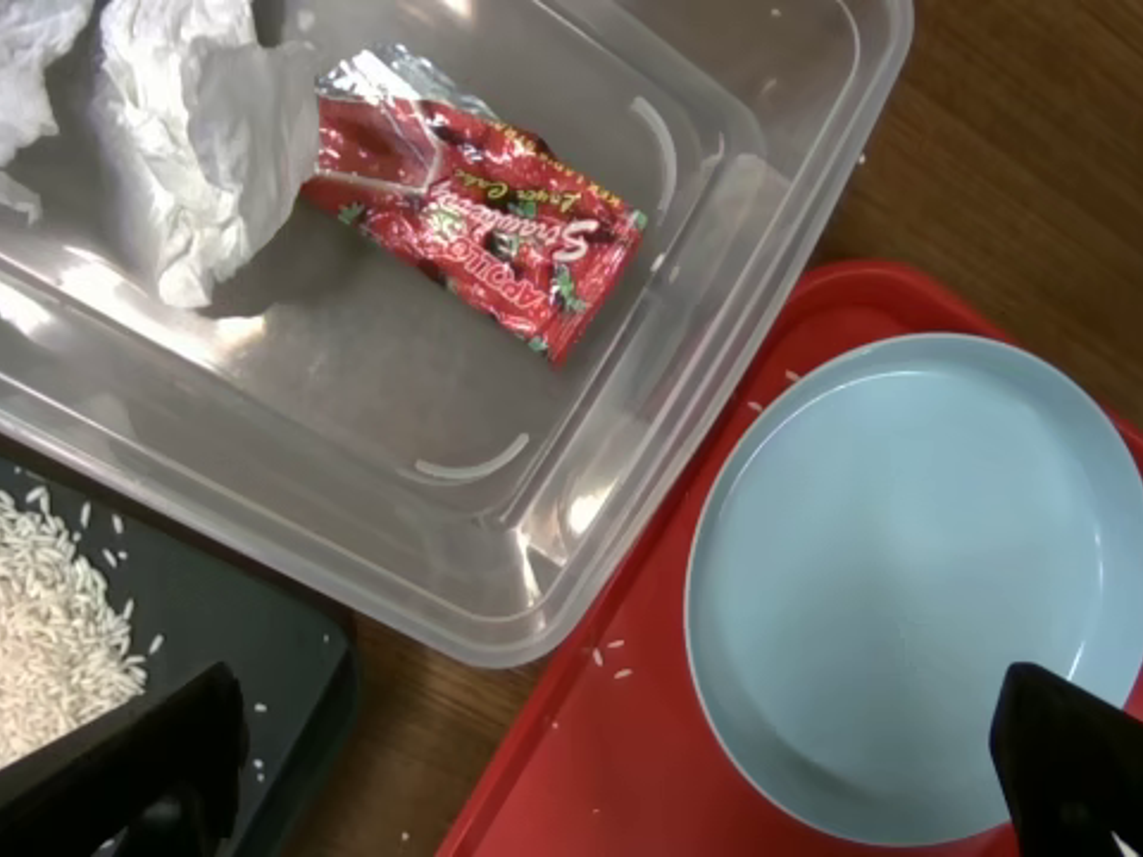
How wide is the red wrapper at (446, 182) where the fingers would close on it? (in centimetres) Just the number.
5.0
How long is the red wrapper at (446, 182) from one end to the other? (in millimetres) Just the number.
100
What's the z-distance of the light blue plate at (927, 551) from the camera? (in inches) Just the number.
11.6
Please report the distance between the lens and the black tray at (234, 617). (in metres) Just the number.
0.252
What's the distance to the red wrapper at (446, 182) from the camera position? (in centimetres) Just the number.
23.3
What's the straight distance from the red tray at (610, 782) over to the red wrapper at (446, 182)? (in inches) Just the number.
8.3
